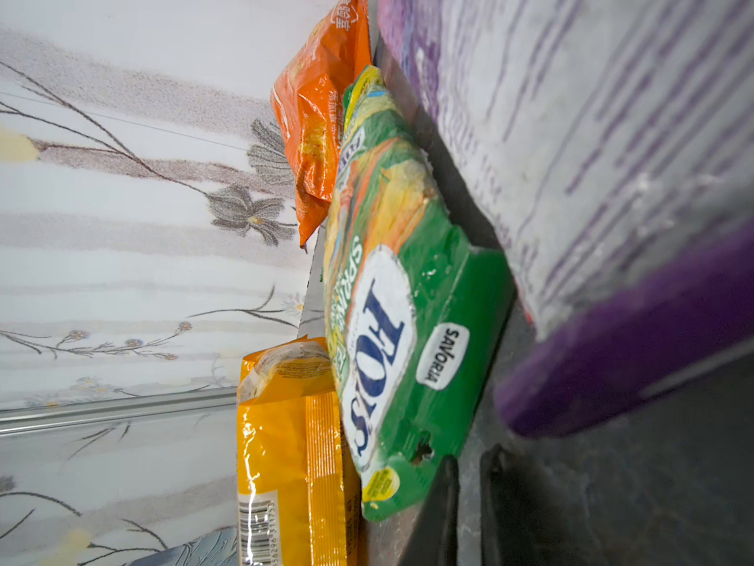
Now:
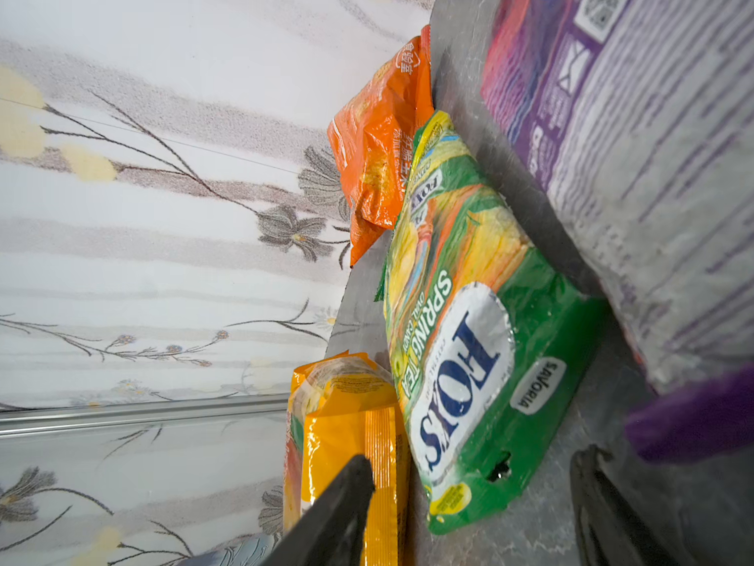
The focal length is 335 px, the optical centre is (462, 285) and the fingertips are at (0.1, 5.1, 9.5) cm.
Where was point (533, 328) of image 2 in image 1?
[431, 291]
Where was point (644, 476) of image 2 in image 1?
[554, 451]
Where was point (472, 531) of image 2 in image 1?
[411, 515]
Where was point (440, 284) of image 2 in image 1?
[353, 252]
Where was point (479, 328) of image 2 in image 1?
[384, 296]
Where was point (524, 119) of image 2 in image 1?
[410, 43]
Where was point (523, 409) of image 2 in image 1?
[432, 384]
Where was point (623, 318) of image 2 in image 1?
[514, 271]
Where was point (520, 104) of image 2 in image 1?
[405, 26]
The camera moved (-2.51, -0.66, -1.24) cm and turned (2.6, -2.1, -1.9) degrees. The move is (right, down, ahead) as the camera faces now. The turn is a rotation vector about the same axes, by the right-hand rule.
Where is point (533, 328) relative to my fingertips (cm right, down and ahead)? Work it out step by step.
Same point in image 1: (431, 291)
Lens distortion: small
With the camera's turn undone = (431, 291) rotated by (-2.6, 2.1, 1.9) degrees = (443, 305)
Parallax in x = 443 - 533 = -90 px
Pixels from centre = 443 - 462 = -19 px
Depth = (focal length × move right - pixels from centre × move ahead) / parallax = (335 × (-2.51) - (-19) × (-1.24)) / (-90) = (-840.85 - 23.56) / (-90) = -864.41 / (-90) = 9.6 cm
Right of the camera = (x - centre x) × depth / focal length = (533 - 462) × 9.6 / 335 = 2.0 cm
Down from the camera = (y - centre y) × depth / focal length = (328 - 285) × 9.6 / 335 = 1.2 cm
From the fingertips = (right, down, depth) - fingertips = (2.0, 1.2, 9.6) - (0.1, 5.1, 9.5) = (1.9, -3.9, 0.1) cm
If I closed now, would that point be between the fingertips? no
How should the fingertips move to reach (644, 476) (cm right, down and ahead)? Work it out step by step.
Same point in image 1: (554, 451)
Lens distortion: small
With the camera's turn undone = (554, 451) rotated by (-2.6, 2.1, 1.9) degrees = (564, 476)
Parallax in x = 564 - 644 = -80 px
Pixels from centre = 564 - 462 = 102 px
Depth = (focal length × move right - pixels from centre × move ahead) / parallax = (335 × (-2.51) - 102 × (-1.24)) / (-80) = (-840.85 - (-126.48)) / (-80) = -714.37 / (-80) = 8.9 cm
Right of the camera ≈ 4.8 cm
Down from the camera ≈ 4.8 cm
From the fingertips = (right, down, depth) - fingertips = (4.8, 4.8, 8.9) - (0.1, 5.1, 9.5) = (4.7, -0.3, -0.6) cm
If I closed now, would that point be between the fingertips? maybe
